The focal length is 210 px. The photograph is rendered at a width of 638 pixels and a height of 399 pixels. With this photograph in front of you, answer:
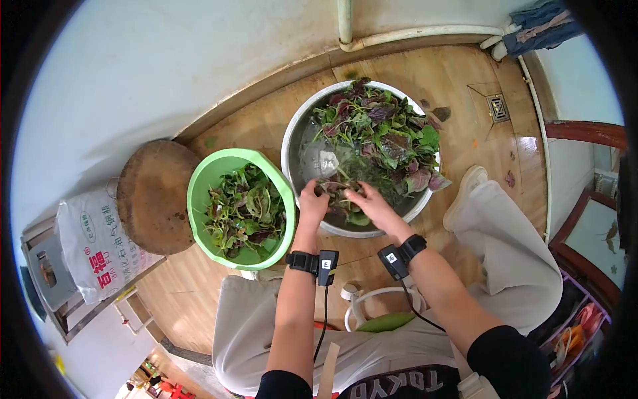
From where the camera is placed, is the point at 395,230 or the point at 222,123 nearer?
the point at 395,230

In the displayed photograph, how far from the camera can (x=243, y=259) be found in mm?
595

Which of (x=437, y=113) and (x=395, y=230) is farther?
(x=437, y=113)

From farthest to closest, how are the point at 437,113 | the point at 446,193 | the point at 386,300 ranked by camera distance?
1. the point at 386,300
2. the point at 446,193
3. the point at 437,113

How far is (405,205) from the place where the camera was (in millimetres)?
558

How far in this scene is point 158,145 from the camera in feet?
1.315

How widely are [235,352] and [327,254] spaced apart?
29.0 cm

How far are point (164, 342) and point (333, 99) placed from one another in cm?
205.4

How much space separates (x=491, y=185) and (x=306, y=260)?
44.7 centimetres

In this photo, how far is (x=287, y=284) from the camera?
0.352 meters

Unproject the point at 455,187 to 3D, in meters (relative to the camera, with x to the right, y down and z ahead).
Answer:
(0.410, -0.047, 0.542)

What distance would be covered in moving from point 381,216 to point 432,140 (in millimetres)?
223

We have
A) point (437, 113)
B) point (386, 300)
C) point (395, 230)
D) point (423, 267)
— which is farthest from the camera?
point (386, 300)

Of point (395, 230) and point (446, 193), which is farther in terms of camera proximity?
point (446, 193)

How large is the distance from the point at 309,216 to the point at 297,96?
1.213ft

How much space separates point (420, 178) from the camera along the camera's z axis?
1.341ft

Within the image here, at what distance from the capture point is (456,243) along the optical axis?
1.856 feet

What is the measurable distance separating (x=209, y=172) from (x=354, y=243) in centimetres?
50.9

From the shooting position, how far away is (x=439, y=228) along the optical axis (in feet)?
1.858

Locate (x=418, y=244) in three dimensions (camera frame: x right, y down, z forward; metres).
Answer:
(0.179, 0.079, 0.354)

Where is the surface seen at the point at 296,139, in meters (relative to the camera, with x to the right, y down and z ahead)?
(-0.069, -0.157, 0.492)

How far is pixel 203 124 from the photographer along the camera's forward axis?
1.746ft

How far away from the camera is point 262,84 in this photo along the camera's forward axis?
0.465m
